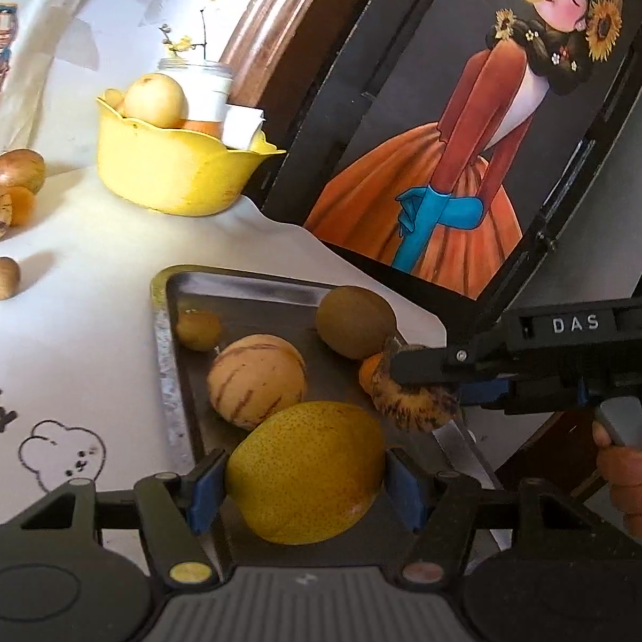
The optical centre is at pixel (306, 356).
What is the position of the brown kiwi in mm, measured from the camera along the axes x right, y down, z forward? [35, -28, 280]
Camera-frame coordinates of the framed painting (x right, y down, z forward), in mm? [312, -467, 705]
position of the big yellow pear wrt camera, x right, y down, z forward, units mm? [0, 35, 125]
